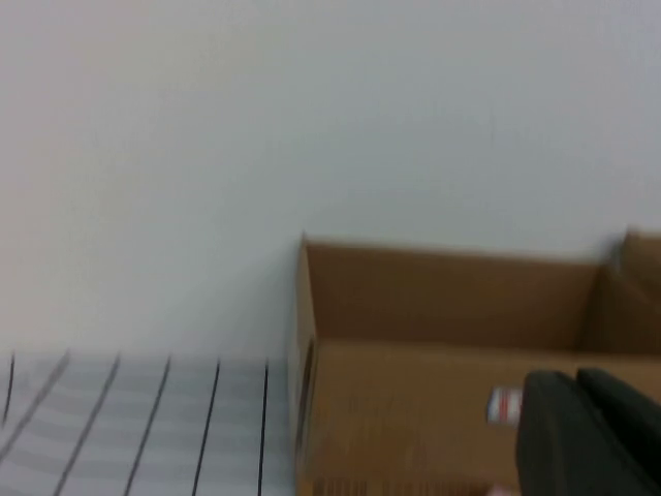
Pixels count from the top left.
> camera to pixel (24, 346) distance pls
63.3 centimetres
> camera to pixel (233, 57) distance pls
52.7 centimetres
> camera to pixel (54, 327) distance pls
62.5 centimetres
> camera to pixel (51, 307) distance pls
61.6 centimetres
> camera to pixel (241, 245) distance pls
60.2 centimetres
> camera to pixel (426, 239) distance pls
61.5 centimetres
